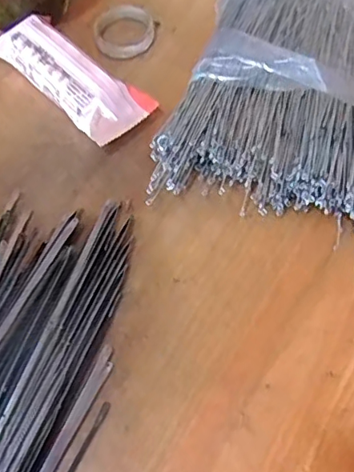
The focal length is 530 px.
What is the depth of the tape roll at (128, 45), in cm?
40.0
